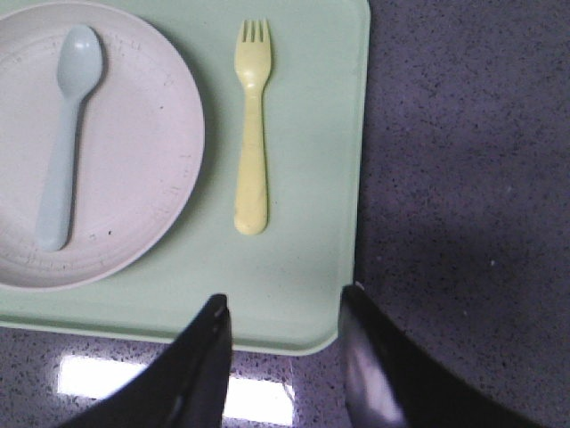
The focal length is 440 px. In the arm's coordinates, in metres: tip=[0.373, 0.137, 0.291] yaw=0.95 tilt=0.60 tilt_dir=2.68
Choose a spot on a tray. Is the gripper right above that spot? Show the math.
Tray: at (281, 276)
Going straight down, the gripper lands at: (321, 313)
Error right in the picture ≈ -0.025 m
Error up in the picture ≈ 0.024 m
Picture right, in the arm's axes = (cos(yaw), sin(yaw)) = (cos(0.95), sin(0.95)) = (0.582, 0.813)
Picture up, in the arm's axes = (-sin(yaw), cos(yaw)) = (-0.813, 0.582)
Move = error right × picture right + error up × picture up = -0.025 × (0.582, 0.813) + 0.024 × (-0.813, 0.582) = (-0.034, -0.006) m
Goal = tip + move = (0.373, 0.137) + (-0.034, -0.006) = (0.339, 0.131) m
Length of the move = √((-0.034)² + (-0.006)²) = 0.035 m
Lined up (within 0.02 m)? 0.035 ≥ 0.02, so no
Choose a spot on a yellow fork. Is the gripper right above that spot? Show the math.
Yellow fork: at (254, 44)
Going straight down, the gripper lands at: (321, 313)
Error right in the picture ≈ -0.038 m
Error up in the picture ≈ 0.188 m
Picture right, in the arm's axes = (cos(yaw), sin(yaw)) = (cos(0.95), sin(0.95)) = (0.582, 0.813)
Picture up, in the arm's axes = (-sin(yaw), cos(yaw)) = (-0.813, 0.582)
Move = error right × picture right + error up × picture up = -0.038 × (0.582, 0.813) + 0.188 × (-0.813, 0.582) = (-0.175, 0.079) m
Goal = tip + move = (0.373, 0.137) + (-0.175, 0.079) = (0.198, 0.216) m
Length of the move = √((-0.175)² + 0.079²) = 0.192 m
Lined up (within 0.02 m)? 0.192 ≥ 0.02, so no
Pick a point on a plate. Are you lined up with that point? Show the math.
Plate: at (141, 137)
Going straight down, the gripper lands at: (321, 313)
Error right in the picture ≈ -0.120 m
Error up in the picture ≈ 0.123 m
Picture right, in the arm's axes = (cos(yaw), sin(yaw)) = (cos(0.95), sin(0.95)) = (0.582, 0.813)
Picture up, in the arm's axes = (-sin(yaw), cos(yaw)) = (-0.813, 0.582)
Move = error right × picture right + error up × picture up = -0.120 × (0.582, 0.813) + 0.123 × (-0.813, 0.582) = (-0.170, -0.026) m
Goal = tip + move = (0.373, 0.137) + (-0.170, -0.026) = (0.203, 0.111) m
Length of the move = √((-0.170)² + (-0.026)²) = 0.172 m
Lined up (within 0.02 m)? 0.172 ≥ 0.02, so no
